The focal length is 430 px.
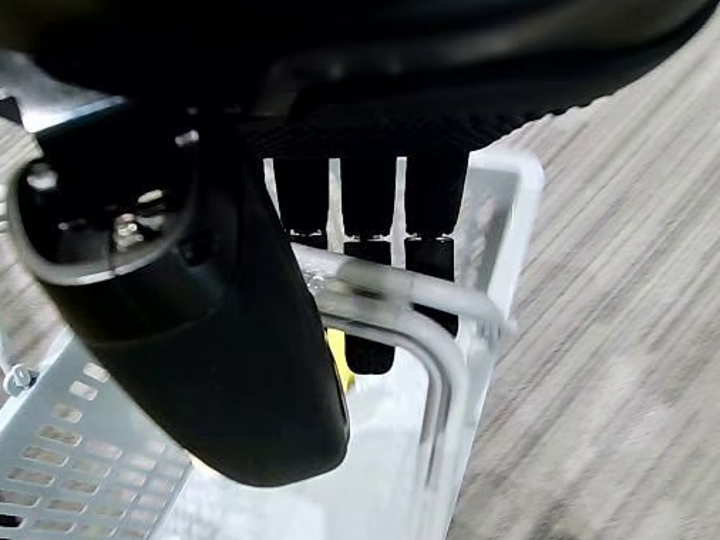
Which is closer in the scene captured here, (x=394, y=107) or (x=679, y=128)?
(x=394, y=107)

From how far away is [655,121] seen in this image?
80.6 centimetres

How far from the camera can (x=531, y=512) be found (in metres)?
0.552

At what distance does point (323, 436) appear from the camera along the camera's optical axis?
0.263 feet

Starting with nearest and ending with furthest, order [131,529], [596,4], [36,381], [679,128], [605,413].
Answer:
[596,4] → [36,381] → [131,529] → [605,413] → [679,128]

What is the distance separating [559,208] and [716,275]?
0.776ft

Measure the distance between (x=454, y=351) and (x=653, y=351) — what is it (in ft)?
2.054

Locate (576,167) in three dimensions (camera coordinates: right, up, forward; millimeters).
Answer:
(386, 182, 801)

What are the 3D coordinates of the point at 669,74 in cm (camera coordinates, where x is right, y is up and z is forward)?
(57.4, 36.2, 84.9)

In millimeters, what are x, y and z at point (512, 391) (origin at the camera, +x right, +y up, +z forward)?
(222, -177, 632)

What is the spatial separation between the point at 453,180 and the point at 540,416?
0.588 m

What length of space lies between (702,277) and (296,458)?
76.4 cm

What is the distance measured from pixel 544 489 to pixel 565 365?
0.174m

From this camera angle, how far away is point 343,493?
1.135 feet

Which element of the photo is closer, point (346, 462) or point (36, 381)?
point (36, 381)

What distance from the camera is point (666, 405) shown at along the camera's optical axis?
0.578 m

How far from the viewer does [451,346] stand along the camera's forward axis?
12.4 centimetres

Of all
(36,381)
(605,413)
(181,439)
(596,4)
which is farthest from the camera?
(605,413)

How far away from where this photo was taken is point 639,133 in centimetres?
80.3

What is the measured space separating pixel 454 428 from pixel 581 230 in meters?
0.691

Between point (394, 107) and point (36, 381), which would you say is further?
point (36, 381)

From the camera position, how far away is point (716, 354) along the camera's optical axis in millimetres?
594

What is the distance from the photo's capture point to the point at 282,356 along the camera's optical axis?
6.5cm
